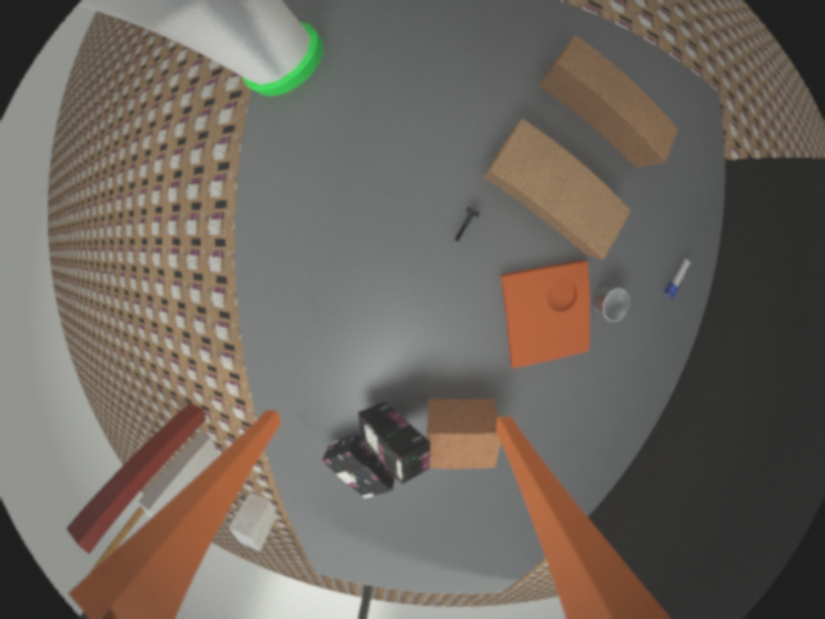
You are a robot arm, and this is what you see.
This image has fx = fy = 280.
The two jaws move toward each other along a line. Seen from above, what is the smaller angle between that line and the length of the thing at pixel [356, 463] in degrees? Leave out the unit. 56
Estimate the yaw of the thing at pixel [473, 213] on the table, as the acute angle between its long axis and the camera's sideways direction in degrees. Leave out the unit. 62
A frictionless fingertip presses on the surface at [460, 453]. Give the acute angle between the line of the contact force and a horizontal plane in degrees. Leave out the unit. 90
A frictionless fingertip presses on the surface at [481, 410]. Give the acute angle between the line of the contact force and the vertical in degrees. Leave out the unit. 90
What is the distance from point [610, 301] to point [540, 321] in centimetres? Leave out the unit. 8.3
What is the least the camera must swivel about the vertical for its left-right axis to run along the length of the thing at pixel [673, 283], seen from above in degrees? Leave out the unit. 58
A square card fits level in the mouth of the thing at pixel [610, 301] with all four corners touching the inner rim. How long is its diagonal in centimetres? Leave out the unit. 3.1
